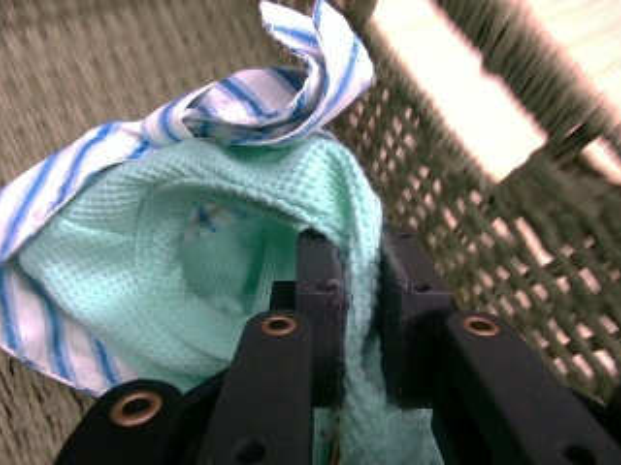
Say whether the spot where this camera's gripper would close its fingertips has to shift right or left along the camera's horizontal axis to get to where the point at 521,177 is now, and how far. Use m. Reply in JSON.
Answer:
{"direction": "right", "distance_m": 0.055}

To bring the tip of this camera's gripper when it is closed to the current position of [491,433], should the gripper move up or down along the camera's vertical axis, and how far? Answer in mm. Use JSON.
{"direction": "down", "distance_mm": 18}

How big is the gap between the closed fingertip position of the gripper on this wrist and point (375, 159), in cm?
10.2

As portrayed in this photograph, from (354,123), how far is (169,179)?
0.121 metres

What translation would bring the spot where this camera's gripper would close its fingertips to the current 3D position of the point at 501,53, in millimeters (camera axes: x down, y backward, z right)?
(-58, -3, 42)

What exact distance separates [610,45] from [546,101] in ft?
0.893

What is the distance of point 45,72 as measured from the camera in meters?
0.210

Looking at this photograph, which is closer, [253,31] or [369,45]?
[369,45]

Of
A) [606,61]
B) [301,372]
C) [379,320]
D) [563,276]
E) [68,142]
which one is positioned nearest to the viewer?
[301,372]

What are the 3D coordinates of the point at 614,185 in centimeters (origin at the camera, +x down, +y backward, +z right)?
(-1.2, -10.6, 7.8)

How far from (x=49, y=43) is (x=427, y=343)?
9.47 inches

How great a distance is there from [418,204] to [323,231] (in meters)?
0.105

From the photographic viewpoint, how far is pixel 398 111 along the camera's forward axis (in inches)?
6.71

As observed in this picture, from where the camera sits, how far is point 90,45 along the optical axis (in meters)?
0.221

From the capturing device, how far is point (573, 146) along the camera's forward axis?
111mm

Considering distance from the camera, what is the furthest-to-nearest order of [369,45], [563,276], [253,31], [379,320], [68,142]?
1. [253,31]
2. [68,142]
3. [369,45]
4. [563,276]
5. [379,320]

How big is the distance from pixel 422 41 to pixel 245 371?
0.268 m

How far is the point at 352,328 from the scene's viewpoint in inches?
3.45

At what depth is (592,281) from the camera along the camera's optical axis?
4.95 inches

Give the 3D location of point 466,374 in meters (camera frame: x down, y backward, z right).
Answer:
(0.021, -0.061, 0.023)

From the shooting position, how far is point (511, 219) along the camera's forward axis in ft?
0.470

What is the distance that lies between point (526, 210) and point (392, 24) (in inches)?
7.44

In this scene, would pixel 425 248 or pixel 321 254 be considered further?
pixel 425 248

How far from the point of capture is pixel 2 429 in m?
0.153

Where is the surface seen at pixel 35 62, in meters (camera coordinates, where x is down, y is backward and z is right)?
(-0.085, -0.212, -0.138)

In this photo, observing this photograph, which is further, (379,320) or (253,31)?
(253,31)

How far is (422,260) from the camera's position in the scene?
88 millimetres
